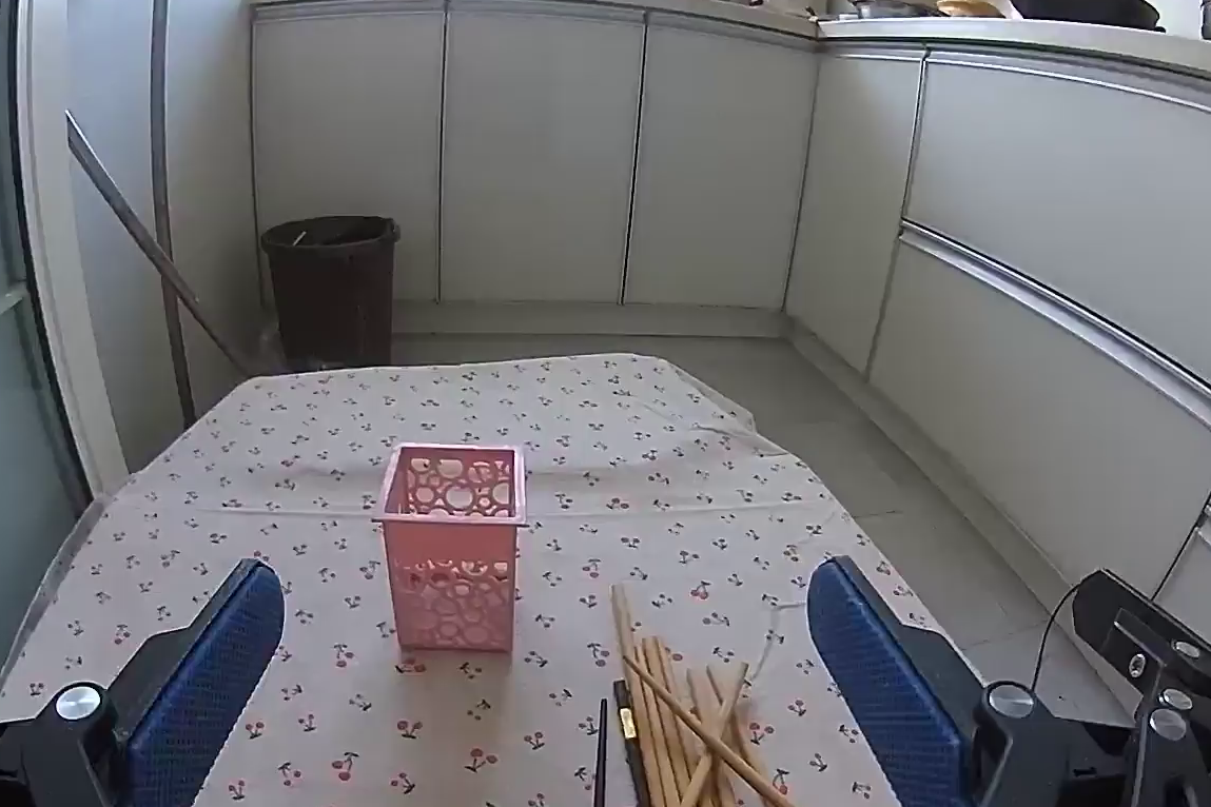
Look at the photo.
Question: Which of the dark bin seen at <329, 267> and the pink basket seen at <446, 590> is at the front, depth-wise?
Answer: In the comparison between the dark bin seen at <329, 267> and the pink basket seen at <446, 590>, the closer to the camera is the pink basket.

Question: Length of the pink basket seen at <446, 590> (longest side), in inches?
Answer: Based on the photo, the length of the pink basket seen at <446, 590> is estimated at 4.7 in.

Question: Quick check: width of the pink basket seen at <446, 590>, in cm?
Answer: Width-wise, the pink basket seen at <446, 590> comes in at 6.8 cm.

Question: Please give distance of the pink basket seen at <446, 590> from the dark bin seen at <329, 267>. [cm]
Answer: The distance separating the pink basket seen at <446, 590> and the dark bin seen at <329, 267> is roughly 82.7 cm.

